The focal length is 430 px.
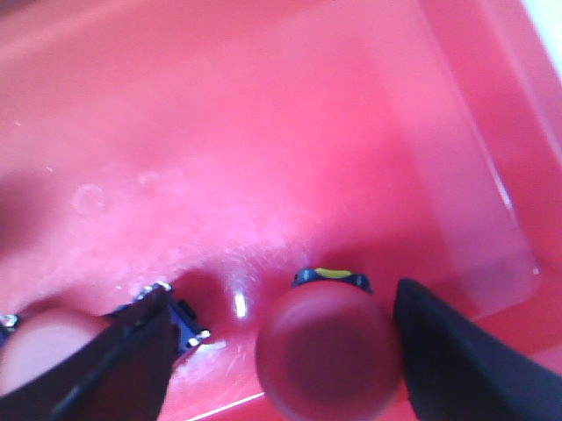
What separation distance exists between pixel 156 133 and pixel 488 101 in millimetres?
143

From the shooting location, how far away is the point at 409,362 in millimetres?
105

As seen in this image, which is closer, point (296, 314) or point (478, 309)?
point (296, 314)

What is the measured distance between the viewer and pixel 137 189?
20.1 centimetres

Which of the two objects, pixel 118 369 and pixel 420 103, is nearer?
pixel 118 369

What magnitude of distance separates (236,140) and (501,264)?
0.125 metres

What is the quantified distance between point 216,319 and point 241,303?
1.3 centimetres

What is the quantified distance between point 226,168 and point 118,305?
0.257 ft

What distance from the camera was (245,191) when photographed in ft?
0.641

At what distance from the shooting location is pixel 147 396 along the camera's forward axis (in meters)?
0.095

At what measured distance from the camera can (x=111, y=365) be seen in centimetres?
7.8

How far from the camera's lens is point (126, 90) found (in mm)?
206

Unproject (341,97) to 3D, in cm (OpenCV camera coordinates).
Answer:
(2.8, -4.6, 19.4)

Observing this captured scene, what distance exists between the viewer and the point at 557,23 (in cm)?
18.2

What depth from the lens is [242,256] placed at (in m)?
0.192

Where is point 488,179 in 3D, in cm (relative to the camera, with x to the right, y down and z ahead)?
(8.9, -0.9, 18.4)

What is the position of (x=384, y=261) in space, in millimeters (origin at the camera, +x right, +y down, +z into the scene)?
(45, 26, 185)

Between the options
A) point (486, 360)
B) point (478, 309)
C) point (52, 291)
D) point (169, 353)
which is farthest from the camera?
point (52, 291)

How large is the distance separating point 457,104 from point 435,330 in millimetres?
128

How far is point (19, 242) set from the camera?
0.672 ft

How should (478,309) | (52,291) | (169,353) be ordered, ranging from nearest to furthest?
(169,353) < (478,309) < (52,291)

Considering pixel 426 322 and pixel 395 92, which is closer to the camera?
pixel 426 322

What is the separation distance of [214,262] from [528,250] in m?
0.131
